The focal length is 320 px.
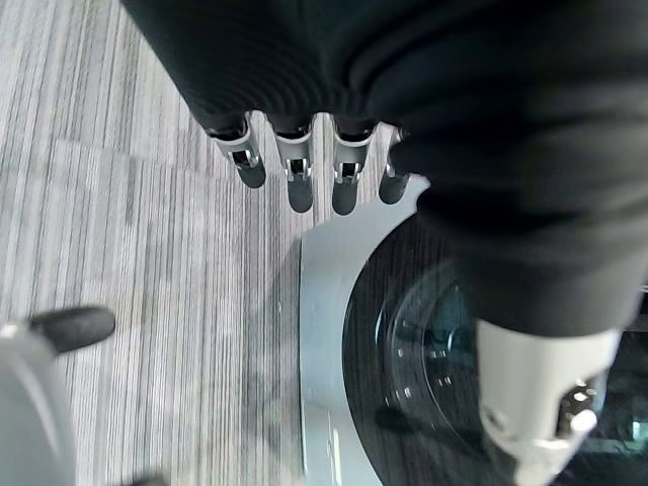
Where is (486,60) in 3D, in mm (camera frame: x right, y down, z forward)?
(25, -32, 50)

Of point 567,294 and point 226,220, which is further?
point 226,220

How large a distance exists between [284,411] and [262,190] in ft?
1.637

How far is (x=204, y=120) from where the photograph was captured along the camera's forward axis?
10.8 centimetres

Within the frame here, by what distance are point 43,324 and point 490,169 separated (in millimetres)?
623

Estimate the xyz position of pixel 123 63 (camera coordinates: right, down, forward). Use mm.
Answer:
(-397, -379, 606)

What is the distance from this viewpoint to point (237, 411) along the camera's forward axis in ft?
2.075

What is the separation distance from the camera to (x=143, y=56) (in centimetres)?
62.9

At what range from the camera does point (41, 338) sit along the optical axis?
481mm

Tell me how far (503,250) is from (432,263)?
17.23 inches

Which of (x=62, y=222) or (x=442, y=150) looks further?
(x=62, y=222)

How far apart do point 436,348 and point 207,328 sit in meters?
0.429

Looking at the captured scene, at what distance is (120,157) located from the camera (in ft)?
1.907

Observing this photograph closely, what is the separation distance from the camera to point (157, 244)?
594mm

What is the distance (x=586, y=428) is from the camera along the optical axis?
94 mm

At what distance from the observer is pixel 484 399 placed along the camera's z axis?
0.107 meters

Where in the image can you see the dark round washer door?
[425,375]

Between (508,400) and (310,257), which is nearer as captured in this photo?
(508,400)
